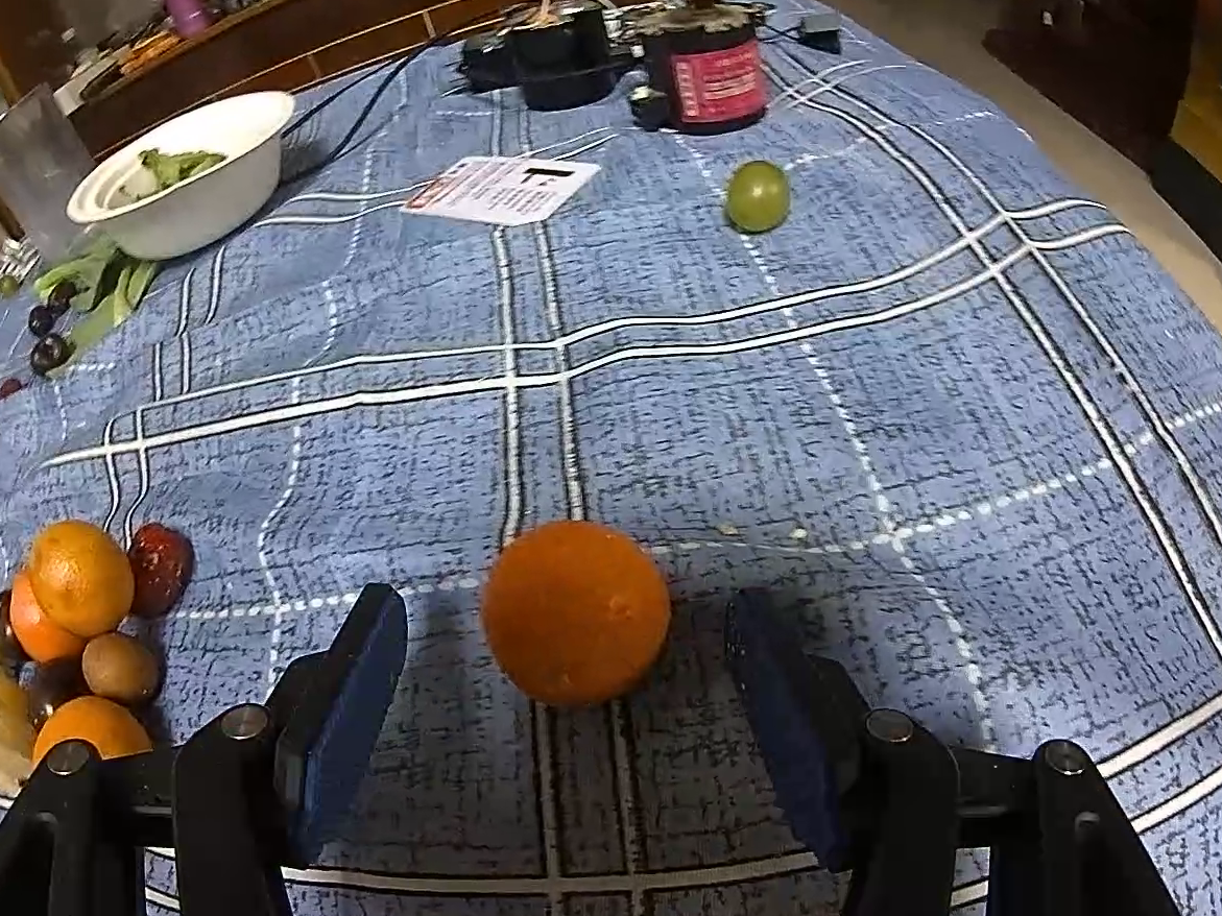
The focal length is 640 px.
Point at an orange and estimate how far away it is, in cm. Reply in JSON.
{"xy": [574, 605], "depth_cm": 10.6}
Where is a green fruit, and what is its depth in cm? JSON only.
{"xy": [760, 196], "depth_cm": 20.1}
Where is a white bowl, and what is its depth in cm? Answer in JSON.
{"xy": [181, 219], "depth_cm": 28.3}
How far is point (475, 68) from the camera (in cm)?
35.9
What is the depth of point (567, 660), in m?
0.105
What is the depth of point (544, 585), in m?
0.108
